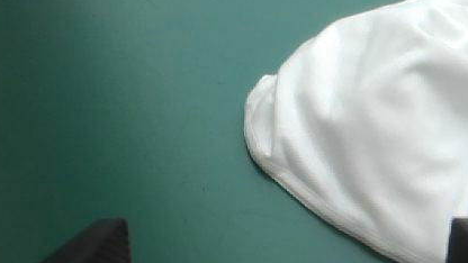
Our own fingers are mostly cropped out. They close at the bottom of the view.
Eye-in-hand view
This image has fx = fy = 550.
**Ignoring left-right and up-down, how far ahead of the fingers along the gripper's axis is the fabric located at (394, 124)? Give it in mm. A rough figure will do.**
About 155 mm

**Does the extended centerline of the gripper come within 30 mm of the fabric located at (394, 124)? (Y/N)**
N

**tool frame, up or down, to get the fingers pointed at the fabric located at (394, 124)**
Down

